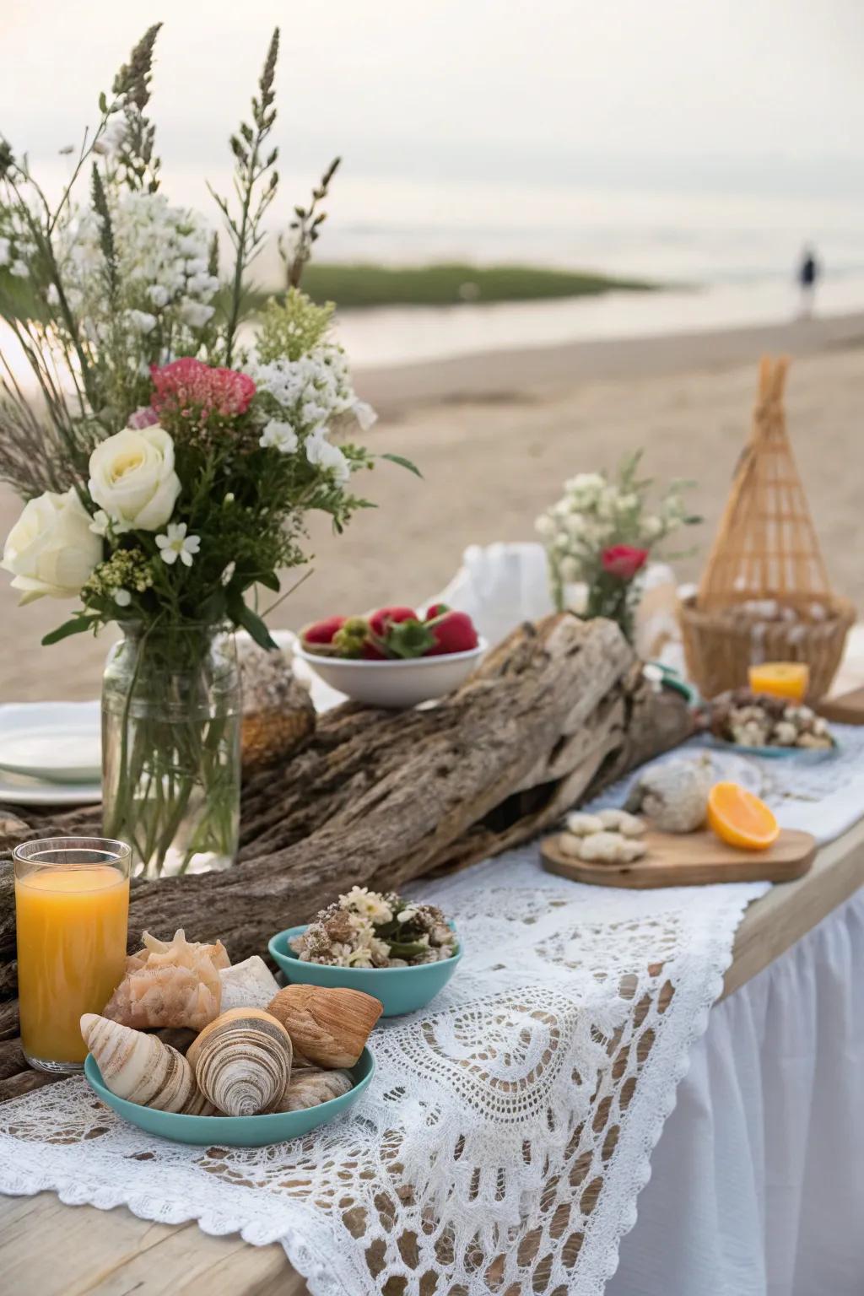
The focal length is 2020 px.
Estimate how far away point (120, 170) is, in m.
1.380
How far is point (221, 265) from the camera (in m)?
1.377
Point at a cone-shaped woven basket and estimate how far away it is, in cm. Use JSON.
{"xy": [766, 569], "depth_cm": 212.7}
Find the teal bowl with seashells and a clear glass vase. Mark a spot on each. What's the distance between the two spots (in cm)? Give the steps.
Teal bowl with seashells: pixel (232, 1124), depth: about 113.4 cm
Clear glass vase: pixel (172, 748), depth: about 137.5 cm
Gap in the image plane: about 20.9 cm
Depth gap = 137.5 - 113.4 = 24.1 cm
Total distance = sqrt(gap in the image plane^2 + depth gap^2) = sqrt(20.9^2 + 24.1^2) = 31.9 cm
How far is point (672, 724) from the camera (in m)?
1.873
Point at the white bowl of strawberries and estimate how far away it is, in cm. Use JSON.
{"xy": [392, 653], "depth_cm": 168.0}
